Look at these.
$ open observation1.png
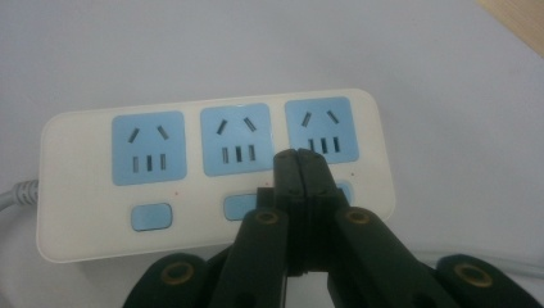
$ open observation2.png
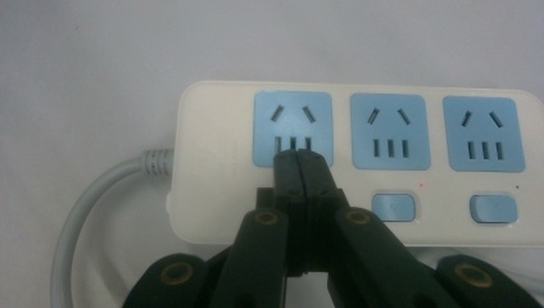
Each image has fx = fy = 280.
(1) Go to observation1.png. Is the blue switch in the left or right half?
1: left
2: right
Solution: 1
